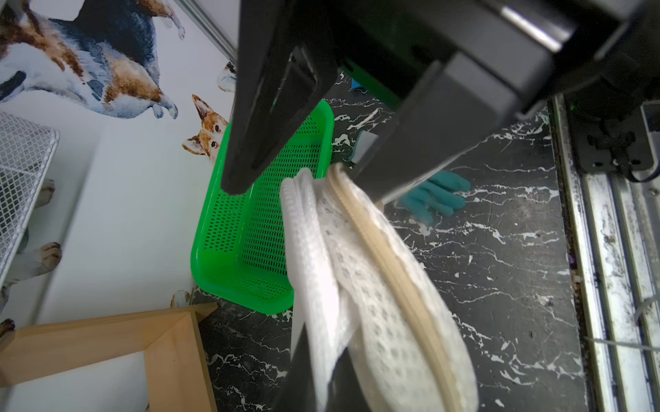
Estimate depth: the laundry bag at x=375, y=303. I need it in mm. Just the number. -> 80
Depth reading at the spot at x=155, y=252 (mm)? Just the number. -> 519
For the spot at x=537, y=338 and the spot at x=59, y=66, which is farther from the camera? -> spot at x=59, y=66
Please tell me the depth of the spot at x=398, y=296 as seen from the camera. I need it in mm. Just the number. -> 80
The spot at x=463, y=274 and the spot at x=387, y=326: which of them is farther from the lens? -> spot at x=463, y=274
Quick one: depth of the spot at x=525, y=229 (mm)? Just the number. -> 346
